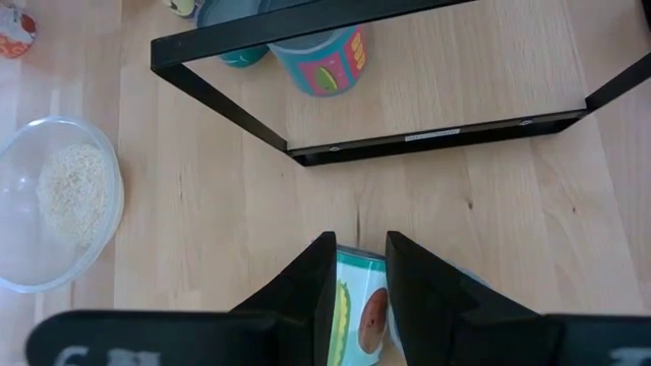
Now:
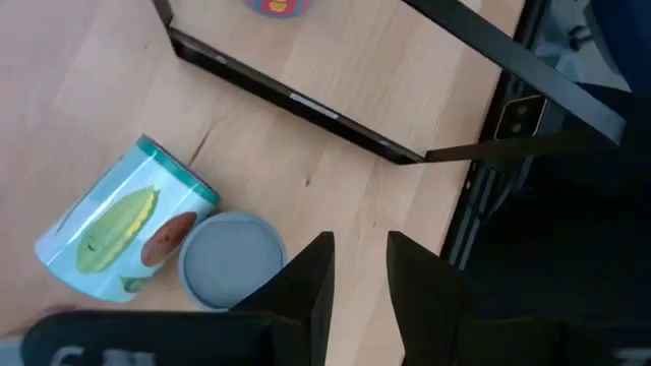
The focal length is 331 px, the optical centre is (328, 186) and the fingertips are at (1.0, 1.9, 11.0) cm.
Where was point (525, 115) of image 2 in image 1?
out of view
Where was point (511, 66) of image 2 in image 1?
out of view
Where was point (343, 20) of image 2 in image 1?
[411, 48]
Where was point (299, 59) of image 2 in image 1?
[394, 106]
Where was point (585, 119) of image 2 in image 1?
out of view
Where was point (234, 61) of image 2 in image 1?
[345, 143]
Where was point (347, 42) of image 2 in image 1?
[426, 62]
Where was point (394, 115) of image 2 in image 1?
[518, 92]
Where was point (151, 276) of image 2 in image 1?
[378, 360]
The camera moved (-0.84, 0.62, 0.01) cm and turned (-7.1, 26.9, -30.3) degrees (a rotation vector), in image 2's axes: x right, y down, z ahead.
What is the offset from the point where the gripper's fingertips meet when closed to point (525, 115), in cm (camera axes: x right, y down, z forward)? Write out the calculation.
Match in image 1: out of view, so can't triangulate
Estimated depth ≈ 29.7 cm
Right of the camera ≈ 17.9 cm
Down from the camera ≈ -6.4 cm
Offset = (right, down, depth) − fingertips = (17.9, -6.4, 29.7) − (1.0, 1.9, 11.0) = (16.9, -8.3, 18.7) cm
Would the fingertips close on that exact spot? no
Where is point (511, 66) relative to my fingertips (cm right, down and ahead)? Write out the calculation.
Match in image 1: out of view, so can't triangulate
Estimated depth ≈ 11.2 cm
Right of the camera = (x − centre x) × depth ÷ focal length = (511 − 328) × 11.2 ÷ 331 = 6.2 cm
Down from the camera = (y − centre y) × depth ÷ focal length = (66 − 186) × 11.2 ÷ 331 = -4.1 cm
Offset = (right, down, depth) − fingertips = (6.2, -4.1, 11.2) − (1.0, 1.9, 11.0) = (5.2, -6.0, 0.2) cm
Would the fingertips close on that exact spot? no
